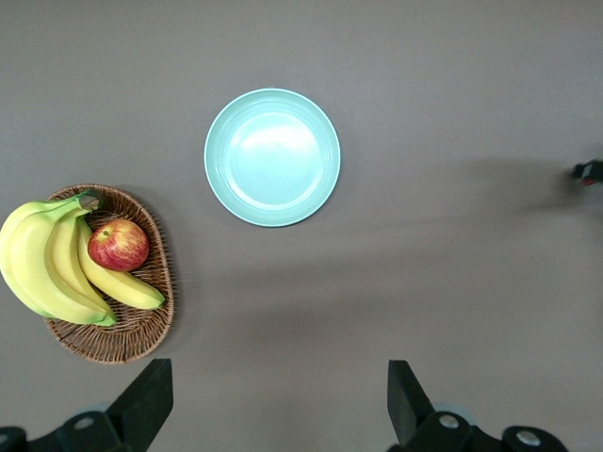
**Question:** Can you tell how far point <380, 218> is from the camera?
**Answer:** 22.1 inches

**Question:** Camera distance of point <529, 15>?
**Answer:** 20.6 inches

**Question:** Camera-to-plate range? Not visible? Then just say "missing".
**Answer:** 21.4 inches

